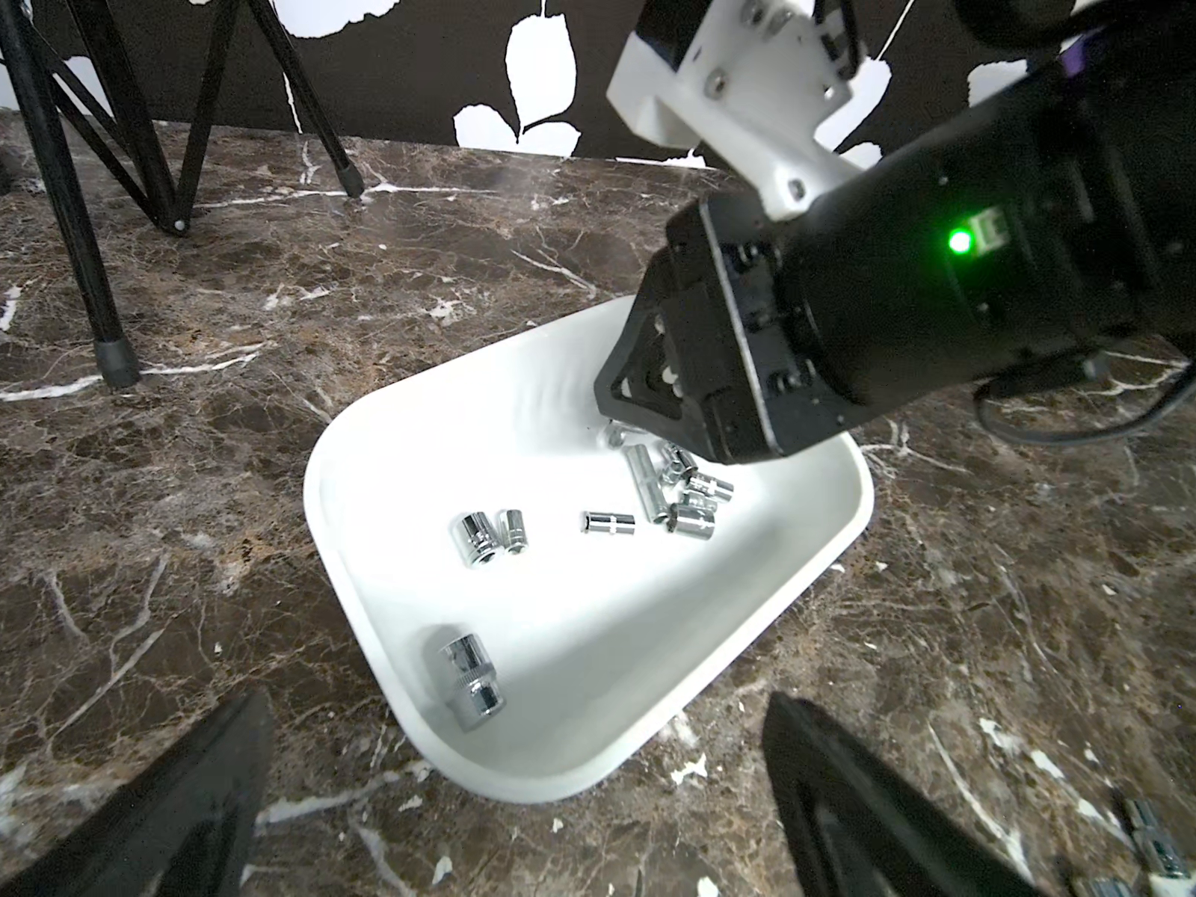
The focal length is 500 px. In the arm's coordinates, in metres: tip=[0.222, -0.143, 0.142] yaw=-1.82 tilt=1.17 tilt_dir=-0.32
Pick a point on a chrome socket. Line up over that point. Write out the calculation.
Chrome socket: at (478, 699)
Going straight down, the gripper lands at: (485, 775)
Offset right in the image ~ 0.001 m
Offset up in the image ~ 0.030 m
Image right, in the arm's axes = (cos(yaw), sin(yaw)) = (cos(-1.82), sin(-1.82)) = (-0.247, -0.969)
Image up, in the arm's axes = (-sin(yaw), cos(yaw)) = (0.969, -0.247)
Move = offset right * image right + offset up * image up = 0.001 * (-0.247, -0.969) + 0.030 * (0.969, -0.247) = (0.029, -0.008) m
Target = tip + move = (0.222, -0.143) + (0.029, -0.008) = (0.251, -0.151) m
Length of the move = sqrt(0.029**2 + (-0.008)**2) = 0.030 m
Already lined up (within 0.02 m)? 0.030 >= 0.02, so no
